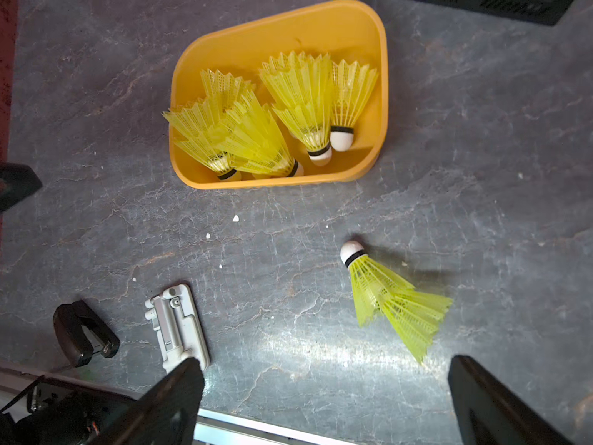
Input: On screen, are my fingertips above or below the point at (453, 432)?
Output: Above
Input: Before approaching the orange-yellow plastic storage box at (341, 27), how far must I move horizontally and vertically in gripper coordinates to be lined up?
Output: Right: 1.5 centimeters, then up: 13.9 centimeters
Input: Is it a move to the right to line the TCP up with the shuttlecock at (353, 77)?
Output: Yes
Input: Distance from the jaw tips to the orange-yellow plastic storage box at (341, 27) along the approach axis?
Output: 26.5 centimeters
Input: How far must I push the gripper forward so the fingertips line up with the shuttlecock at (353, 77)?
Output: 22.5 centimeters
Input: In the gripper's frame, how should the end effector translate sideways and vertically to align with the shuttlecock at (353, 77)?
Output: Right: 2.6 centimeters, then up: 9.5 centimeters
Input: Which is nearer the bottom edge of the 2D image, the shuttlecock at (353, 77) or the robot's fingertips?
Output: The robot's fingertips
